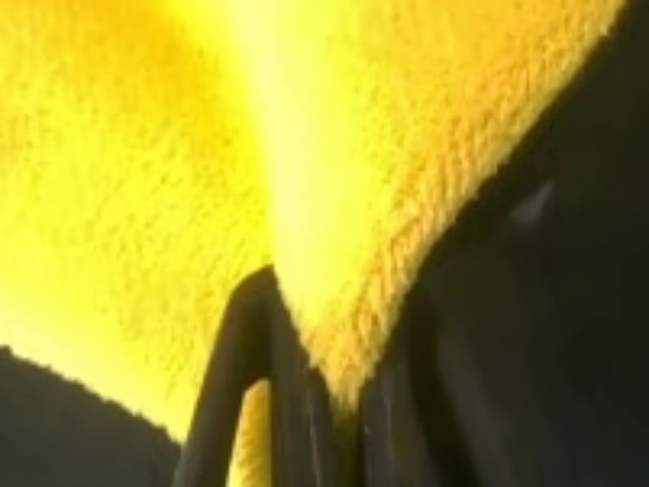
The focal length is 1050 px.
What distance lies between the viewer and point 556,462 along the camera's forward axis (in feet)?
0.80

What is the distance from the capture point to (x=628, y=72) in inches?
8.59

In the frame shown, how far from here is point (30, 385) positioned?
0.29 metres

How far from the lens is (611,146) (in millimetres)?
223

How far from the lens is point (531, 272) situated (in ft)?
0.77

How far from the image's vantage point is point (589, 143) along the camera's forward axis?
0.22m

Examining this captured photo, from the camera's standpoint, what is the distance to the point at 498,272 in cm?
23.7

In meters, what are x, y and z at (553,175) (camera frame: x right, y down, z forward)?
(0.048, -0.014, 0.228)

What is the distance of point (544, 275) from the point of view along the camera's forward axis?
23.4 centimetres

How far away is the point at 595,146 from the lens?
8.81 inches
